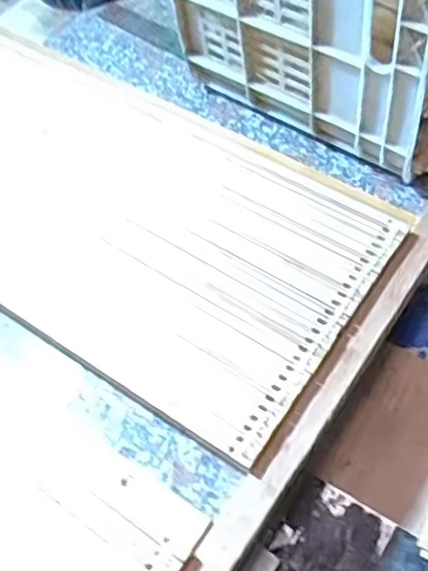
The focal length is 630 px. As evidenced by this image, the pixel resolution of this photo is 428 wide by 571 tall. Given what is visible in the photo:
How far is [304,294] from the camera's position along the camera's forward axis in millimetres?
586

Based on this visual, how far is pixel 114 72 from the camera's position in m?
0.808

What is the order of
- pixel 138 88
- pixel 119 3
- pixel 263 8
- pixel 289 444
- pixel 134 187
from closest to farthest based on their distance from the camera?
1. pixel 289 444
2. pixel 263 8
3. pixel 134 187
4. pixel 138 88
5. pixel 119 3

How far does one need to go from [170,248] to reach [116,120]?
0.659 ft

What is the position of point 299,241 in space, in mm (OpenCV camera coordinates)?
(84, -43, 616)

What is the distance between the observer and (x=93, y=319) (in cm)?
60.3

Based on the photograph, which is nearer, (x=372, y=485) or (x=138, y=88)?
(x=372, y=485)

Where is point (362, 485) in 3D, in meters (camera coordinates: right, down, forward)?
(0.144, 0.194, 0.609)

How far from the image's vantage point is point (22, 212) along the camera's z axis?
0.688 metres

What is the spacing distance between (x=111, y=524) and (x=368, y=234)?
1.140 feet

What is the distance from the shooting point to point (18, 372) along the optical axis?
0.614 metres

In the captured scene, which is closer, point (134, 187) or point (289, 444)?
point (289, 444)

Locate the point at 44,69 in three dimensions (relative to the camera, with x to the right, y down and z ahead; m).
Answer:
(-0.208, -0.266, 0.793)

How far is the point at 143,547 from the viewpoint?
0.493 metres

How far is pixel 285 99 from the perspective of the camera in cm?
68.0

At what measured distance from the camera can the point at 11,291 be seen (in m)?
0.631

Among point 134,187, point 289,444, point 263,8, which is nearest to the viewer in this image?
point 289,444

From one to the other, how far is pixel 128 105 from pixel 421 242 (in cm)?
37.3

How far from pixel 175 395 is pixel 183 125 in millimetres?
322

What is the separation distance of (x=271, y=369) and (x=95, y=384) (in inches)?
6.58

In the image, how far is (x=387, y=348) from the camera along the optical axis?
68.5cm

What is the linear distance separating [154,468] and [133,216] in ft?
0.838

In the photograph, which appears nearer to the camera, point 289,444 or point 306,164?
point 289,444
